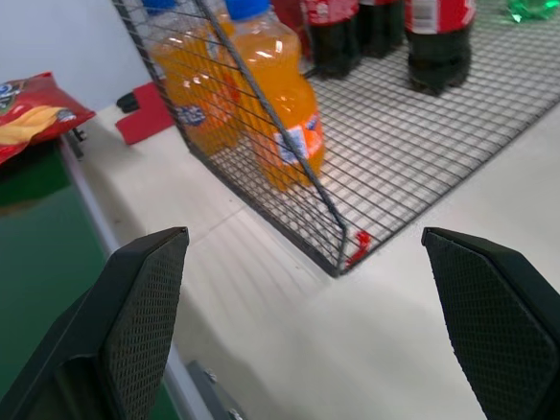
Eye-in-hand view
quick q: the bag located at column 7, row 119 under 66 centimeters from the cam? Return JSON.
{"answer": true}
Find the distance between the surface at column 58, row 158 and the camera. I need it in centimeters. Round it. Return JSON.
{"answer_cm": 34}
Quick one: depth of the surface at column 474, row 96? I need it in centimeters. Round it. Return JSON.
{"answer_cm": 37}
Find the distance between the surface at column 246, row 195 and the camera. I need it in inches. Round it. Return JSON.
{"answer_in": 14}
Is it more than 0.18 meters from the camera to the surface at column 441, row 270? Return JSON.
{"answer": false}
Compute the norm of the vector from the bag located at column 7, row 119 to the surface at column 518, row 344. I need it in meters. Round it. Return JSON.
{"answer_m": 0.46}
